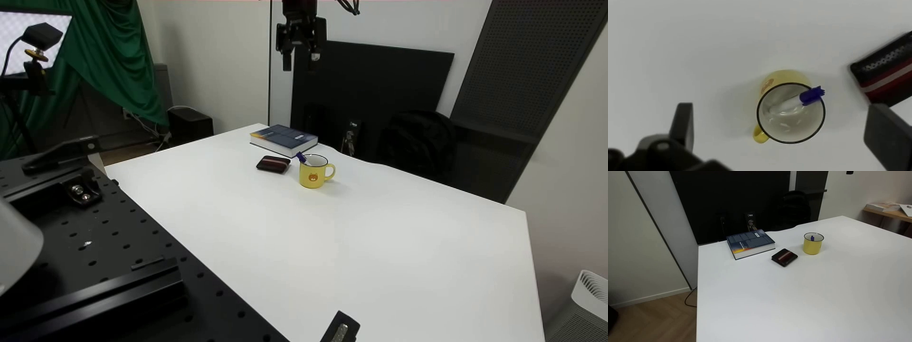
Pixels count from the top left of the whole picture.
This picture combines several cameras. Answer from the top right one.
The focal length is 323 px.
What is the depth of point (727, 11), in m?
0.508
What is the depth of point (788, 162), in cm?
59.0
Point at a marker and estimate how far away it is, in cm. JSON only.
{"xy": [799, 101], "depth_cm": 46.4}
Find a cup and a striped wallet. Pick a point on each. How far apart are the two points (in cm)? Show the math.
Cup: at (791, 130), depth: about 48.2 cm
Striped wallet: at (897, 68), depth: about 48.5 cm
Difference in the image plane: about 18.6 cm
Depth difference = 48.5 - 48.2 = 0.3 cm
Straight-line distance = sqrt(difference in the image plane^2 + depth difference^2) = sqrt(18.6^2 + 0.3^2) = 18.6 cm
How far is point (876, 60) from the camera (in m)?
0.494
